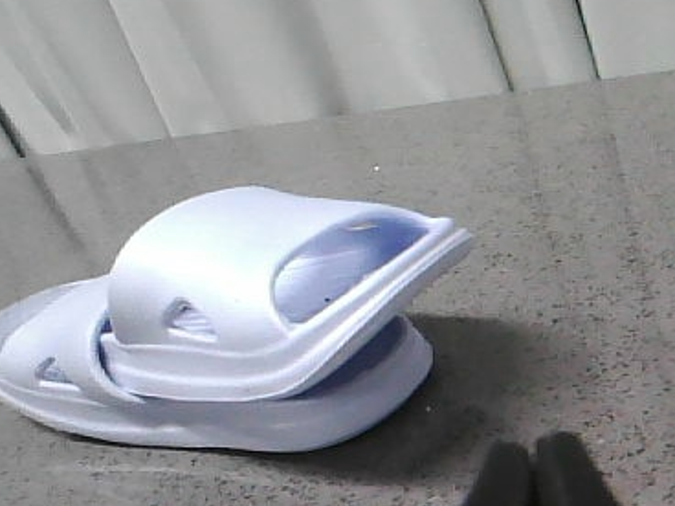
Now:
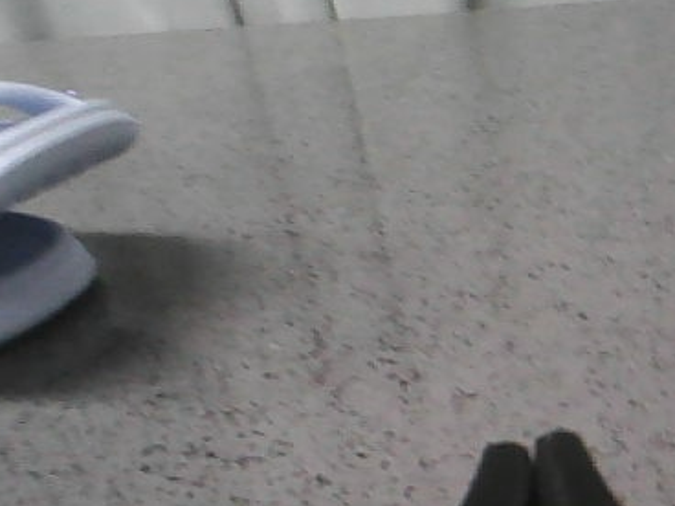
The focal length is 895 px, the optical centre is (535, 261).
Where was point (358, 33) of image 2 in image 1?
[624, 94]
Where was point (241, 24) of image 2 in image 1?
[512, 89]
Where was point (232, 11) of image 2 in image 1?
[502, 75]
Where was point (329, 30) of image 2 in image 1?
[596, 91]
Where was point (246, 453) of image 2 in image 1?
out of view
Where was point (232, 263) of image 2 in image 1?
[546, 349]
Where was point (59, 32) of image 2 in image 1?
[354, 103]
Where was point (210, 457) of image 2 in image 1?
out of view
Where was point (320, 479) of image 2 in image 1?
out of view
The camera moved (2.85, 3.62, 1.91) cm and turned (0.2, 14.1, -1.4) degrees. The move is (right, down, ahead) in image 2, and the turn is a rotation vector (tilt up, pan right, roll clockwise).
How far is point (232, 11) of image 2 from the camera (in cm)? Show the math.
Same point in image 1: (502, 75)
Lens distortion: small
Corrected for the turn = (502, 75) rotated by (-0.2, -14.1, 1.4) degrees = (280, 67)
Shift in y = 67 - 11 = 56 px
Pixels from centre = 67 - 261 = -194 px
Depth = (focal length * move down - pixels from centre * move ahead) / shift = (895 * 3.62 - (-194) * 1.91) / 56 = (3239.9 - (-370.54)) / 56 = 3610.44 / 56 = 64.5 cm
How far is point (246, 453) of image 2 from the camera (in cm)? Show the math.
Same point in image 1: out of view, so can't triangulate
Depth: about 24.5 cm
